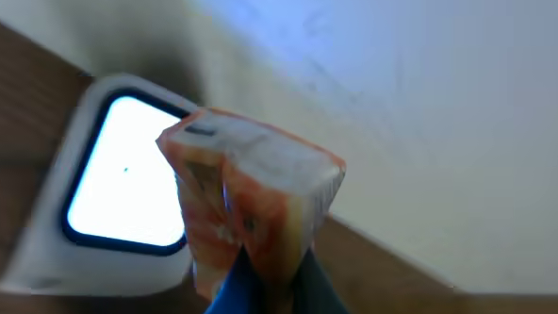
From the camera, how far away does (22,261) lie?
133 millimetres

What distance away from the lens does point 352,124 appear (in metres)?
0.25

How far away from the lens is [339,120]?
0.812ft

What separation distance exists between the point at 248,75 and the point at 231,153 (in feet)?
0.47

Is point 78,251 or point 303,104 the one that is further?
point 303,104

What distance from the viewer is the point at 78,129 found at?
14.5 centimetres

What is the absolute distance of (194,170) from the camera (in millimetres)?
89

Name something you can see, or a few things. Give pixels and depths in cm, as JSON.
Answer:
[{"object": "white barcode scanner", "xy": [121, 190], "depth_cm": 15.5}]

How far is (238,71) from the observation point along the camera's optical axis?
0.701 feet

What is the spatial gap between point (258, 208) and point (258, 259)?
0.043 feet

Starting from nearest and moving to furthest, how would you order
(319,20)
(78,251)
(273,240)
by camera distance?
1. (273,240)
2. (78,251)
3. (319,20)

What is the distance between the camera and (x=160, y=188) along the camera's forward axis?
16.8 cm

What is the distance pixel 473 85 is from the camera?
20.9 centimetres

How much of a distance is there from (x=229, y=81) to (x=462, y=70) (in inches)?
6.15

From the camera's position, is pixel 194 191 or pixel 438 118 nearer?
pixel 194 191

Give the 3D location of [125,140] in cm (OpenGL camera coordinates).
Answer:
(-8.0, 0.8, -15.7)

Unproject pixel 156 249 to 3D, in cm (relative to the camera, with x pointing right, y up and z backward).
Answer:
(-6.7, -5.1, -16.7)

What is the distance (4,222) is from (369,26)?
0.795 feet
